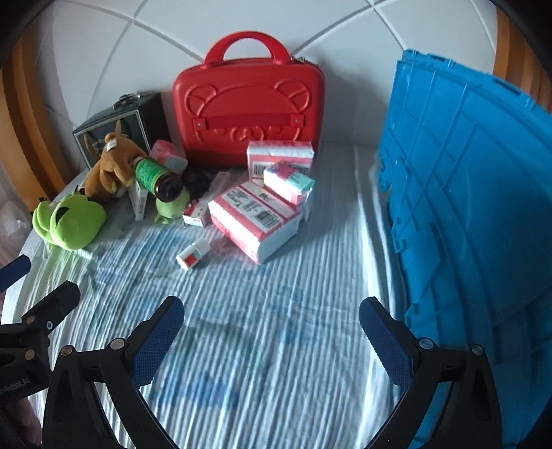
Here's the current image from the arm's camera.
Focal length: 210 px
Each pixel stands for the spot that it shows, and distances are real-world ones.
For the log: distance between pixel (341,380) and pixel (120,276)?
32.7cm

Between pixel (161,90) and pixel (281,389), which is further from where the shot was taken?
Pixel (161,90)

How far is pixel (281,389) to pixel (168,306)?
16.3cm

